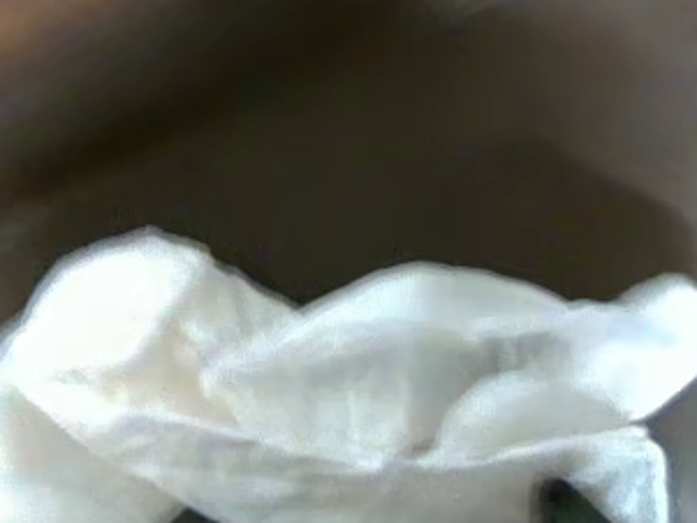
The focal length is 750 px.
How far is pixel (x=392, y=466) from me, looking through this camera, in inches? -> Maybe 3.6 in.
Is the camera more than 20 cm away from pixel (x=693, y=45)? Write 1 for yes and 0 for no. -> 0
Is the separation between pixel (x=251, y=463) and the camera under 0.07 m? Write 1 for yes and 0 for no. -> 0
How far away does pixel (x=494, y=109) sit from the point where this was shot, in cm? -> It's 10.6 cm away.
